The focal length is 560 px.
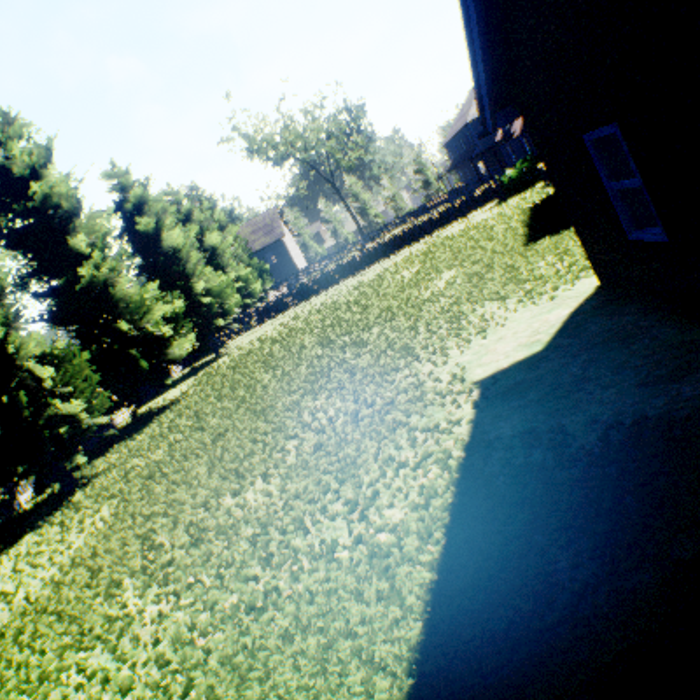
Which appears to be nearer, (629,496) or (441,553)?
(629,496)

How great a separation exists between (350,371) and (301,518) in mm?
5884

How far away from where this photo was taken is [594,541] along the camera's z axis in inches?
164

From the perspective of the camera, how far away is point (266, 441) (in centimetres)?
1072

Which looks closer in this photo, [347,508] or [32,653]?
[347,508]

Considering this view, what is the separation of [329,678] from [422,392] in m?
5.18

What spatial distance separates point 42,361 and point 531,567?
15440mm

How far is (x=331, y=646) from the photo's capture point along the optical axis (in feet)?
15.0

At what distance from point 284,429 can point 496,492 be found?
19.7 feet

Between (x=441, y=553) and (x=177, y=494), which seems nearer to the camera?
(x=441, y=553)

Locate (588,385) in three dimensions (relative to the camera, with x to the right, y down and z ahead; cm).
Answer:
(273, 40, 651)

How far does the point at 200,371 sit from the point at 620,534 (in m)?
26.0

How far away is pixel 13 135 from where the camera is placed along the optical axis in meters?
21.3

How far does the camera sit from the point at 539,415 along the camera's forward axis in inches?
254

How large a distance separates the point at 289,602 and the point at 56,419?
12684 millimetres

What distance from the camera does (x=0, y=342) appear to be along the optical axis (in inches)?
599

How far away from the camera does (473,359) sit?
9360 millimetres

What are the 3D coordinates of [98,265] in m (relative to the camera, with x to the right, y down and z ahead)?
(-9.98, -3.39, 21.89)

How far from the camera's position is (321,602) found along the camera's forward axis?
5105 mm

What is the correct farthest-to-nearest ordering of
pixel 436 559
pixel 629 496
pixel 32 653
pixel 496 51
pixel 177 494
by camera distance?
pixel 177 494 → pixel 496 51 → pixel 32 653 → pixel 436 559 → pixel 629 496

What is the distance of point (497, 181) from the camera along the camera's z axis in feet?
110

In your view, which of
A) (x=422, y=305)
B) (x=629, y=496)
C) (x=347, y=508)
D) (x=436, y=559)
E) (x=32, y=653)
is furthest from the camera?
(x=422, y=305)

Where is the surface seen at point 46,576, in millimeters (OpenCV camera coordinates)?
(-5411, 4021, 10108)
